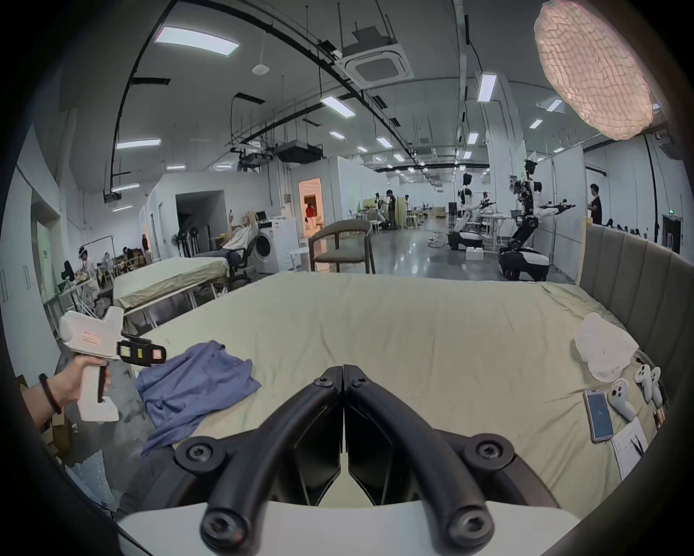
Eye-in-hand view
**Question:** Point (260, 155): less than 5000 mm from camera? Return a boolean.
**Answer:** False

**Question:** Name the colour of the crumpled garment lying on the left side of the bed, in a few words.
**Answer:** Muted blue

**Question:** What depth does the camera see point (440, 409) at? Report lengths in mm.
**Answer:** 325 mm

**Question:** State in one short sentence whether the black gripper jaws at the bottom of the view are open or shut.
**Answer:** The gripper jaws are shut.

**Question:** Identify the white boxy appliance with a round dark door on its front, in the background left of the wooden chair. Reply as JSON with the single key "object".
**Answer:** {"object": "washing machine"}

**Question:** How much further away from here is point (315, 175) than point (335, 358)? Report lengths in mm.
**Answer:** 6671 mm

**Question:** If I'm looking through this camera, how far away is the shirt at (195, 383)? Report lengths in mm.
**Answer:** 386 mm

